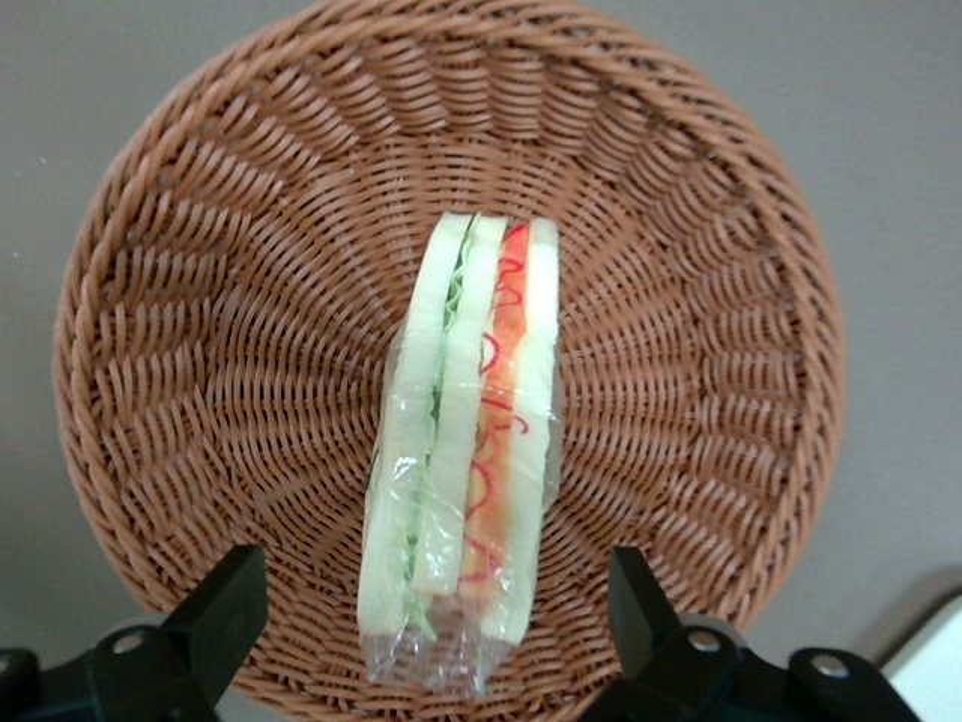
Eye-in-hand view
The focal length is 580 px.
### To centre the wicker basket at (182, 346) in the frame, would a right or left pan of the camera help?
Left.

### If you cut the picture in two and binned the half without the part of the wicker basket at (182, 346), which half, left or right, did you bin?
Right.

